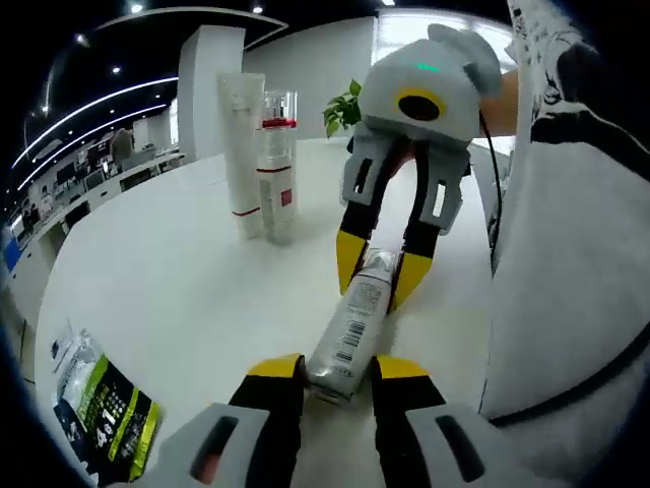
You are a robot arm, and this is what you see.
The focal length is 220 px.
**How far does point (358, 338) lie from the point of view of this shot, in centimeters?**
Around 10.5 centimeters.

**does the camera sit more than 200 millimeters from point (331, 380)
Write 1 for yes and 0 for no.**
0

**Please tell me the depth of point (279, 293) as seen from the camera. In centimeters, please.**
17.0 centimeters from the camera.

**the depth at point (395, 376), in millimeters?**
Maybe 78 millimeters.

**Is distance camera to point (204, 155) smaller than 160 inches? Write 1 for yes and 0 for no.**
1

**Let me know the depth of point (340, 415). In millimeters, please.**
It's about 94 millimeters away.

